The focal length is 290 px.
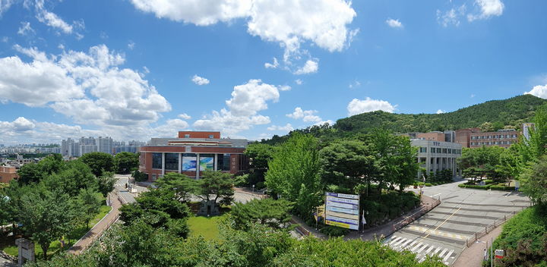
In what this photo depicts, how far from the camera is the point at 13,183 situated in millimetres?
36188

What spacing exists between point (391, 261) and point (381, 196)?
76.8ft

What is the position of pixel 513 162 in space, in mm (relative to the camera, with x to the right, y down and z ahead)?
(30539, 3715, 37438)

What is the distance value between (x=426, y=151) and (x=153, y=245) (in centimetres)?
6032

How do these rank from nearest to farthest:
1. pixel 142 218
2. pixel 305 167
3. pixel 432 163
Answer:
pixel 142 218, pixel 305 167, pixel 432 163

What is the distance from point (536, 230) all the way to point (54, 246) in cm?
3883

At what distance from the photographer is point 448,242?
2425 centimetres

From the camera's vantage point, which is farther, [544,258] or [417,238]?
[417,238]

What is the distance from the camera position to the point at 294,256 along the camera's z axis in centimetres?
1034

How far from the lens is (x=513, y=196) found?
3697cm

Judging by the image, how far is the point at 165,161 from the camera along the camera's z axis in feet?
209

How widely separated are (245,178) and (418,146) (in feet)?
116

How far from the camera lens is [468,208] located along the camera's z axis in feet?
107

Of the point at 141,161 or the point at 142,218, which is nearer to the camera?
the point at 142,218

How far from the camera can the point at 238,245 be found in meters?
10.5

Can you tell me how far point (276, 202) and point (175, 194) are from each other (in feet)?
57.7

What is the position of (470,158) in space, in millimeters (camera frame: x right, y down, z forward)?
(37140, 4651, 55531)

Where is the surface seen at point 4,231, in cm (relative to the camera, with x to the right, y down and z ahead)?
(-2852, 1042, 3122)

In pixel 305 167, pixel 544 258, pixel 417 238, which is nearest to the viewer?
pixel 544 258

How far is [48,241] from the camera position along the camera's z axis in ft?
74.4

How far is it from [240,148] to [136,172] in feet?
80.8

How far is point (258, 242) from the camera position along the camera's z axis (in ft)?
34.9

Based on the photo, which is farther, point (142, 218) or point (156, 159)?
point (156, 159)
